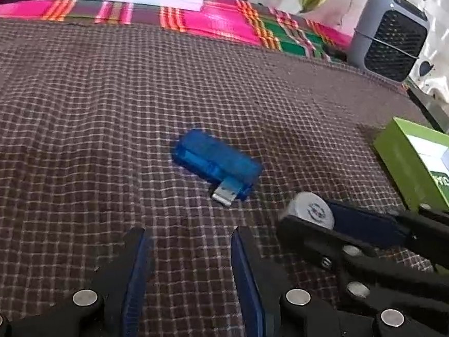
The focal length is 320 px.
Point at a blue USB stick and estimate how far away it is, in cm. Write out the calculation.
Position in the image: (217, 165)
Edge pixels: (176, 143), (251, 191)
Size in the image = sqrt((251 - 176)^2 + (191 - 143)^2) = 89 px
Real size ≈ 5.3 cm
Depth = focal length * real size / size in the image = 320 * 5.3 / 89 = 19.1 cm
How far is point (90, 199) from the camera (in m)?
0.16
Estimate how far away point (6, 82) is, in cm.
21.1
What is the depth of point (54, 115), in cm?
20.1
